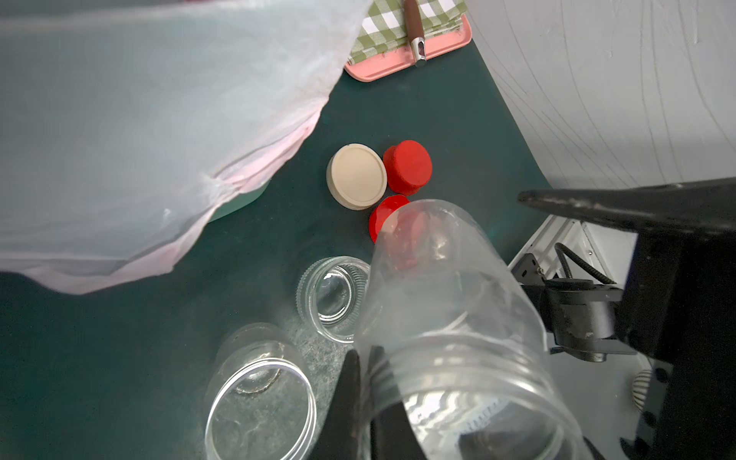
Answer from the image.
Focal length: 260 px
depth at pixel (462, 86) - 47cm
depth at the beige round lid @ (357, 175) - 33cm
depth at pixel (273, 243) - 29cm
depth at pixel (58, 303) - 21cm
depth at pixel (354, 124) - 36cm
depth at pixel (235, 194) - 10cm
